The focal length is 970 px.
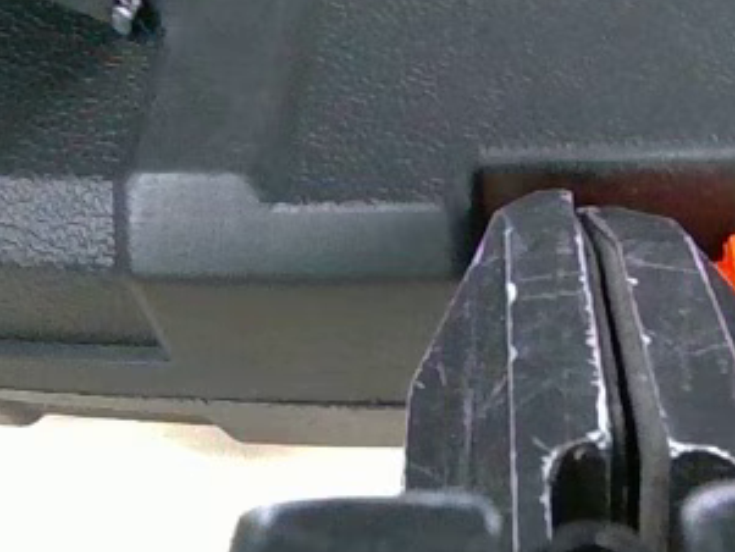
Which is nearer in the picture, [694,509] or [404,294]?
[694,509]

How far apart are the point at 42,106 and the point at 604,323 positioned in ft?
0.252

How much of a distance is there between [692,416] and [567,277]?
0.092 ft

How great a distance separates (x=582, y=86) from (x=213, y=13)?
4.9cm

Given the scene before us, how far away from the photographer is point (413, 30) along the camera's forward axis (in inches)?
4.76

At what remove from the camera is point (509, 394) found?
68mm

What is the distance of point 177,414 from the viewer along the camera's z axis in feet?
0.500

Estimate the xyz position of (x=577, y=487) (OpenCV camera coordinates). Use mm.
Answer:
(14, 14, 64)

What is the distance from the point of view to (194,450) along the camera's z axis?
0.555 feet

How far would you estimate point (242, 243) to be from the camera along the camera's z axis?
4.43 inches

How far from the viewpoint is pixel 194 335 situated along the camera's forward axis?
126 mm

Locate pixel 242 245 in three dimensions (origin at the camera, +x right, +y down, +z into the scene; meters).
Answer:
(-0.014, -0.004, 0.113)

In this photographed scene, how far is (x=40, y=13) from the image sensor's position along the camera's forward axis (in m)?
0.133

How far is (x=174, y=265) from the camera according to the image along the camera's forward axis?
11.5 cm

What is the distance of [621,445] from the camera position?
0.218 feet

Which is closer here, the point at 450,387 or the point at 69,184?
the point at 450,387

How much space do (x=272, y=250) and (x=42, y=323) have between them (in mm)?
38

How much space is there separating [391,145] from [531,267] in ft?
0.087

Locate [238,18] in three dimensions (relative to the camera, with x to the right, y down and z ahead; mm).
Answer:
(-16, -33, 126)
